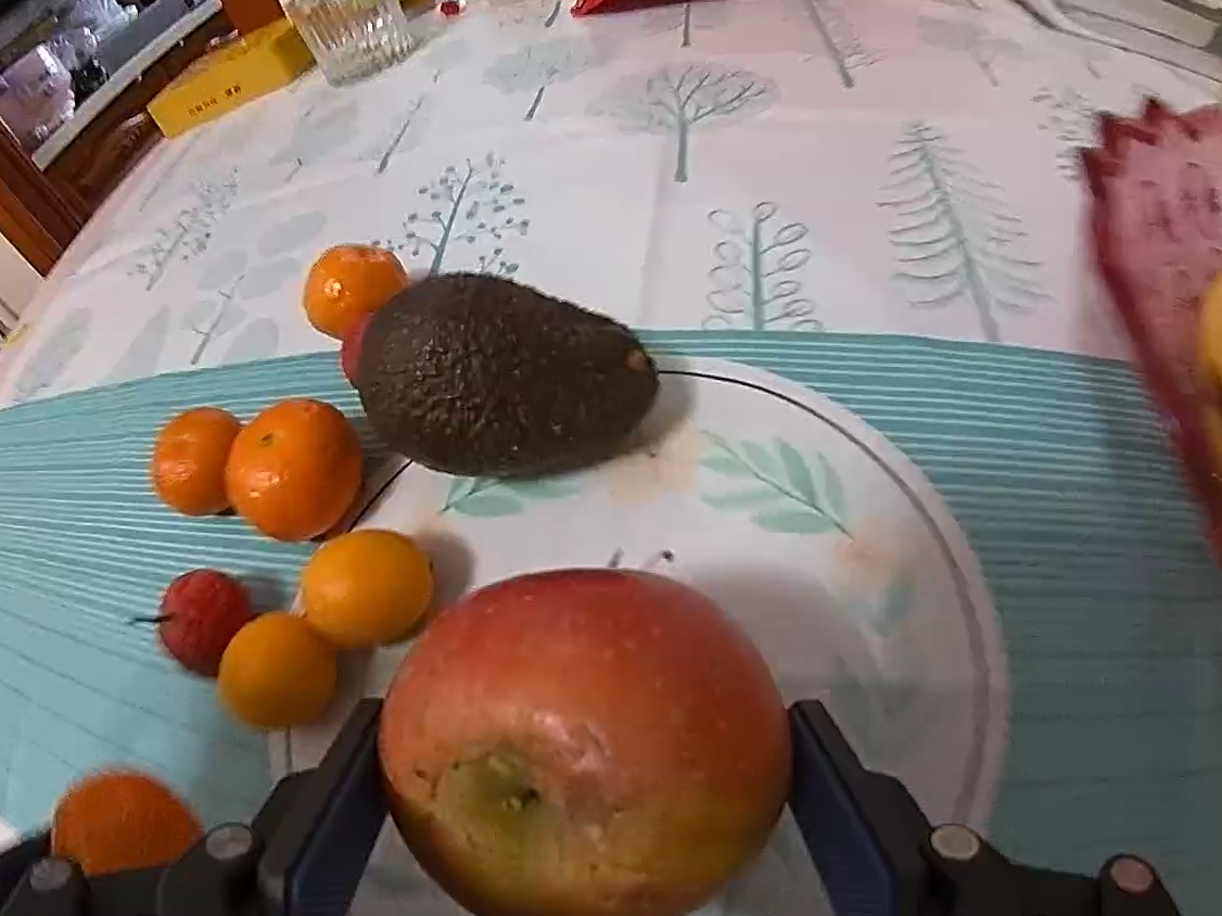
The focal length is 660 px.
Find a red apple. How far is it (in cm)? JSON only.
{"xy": [204, 607], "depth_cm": 17.6}
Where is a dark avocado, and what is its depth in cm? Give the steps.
Location: (481, 376)
Opposite edges: (467, 475), (537, 292)
Span in the image = sqrt((537 - 467)^2 + (475 - 292)^2) = 196 px
True span ≈ 5.2 cm
Distance = focal length * true span / span in the image = 660 * 5.2 / 196 = 17.5 cm
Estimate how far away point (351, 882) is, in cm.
8.6
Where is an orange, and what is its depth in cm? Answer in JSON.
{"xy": [294, 469], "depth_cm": 18.2}
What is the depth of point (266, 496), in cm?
18.3
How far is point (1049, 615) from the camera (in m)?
0.145
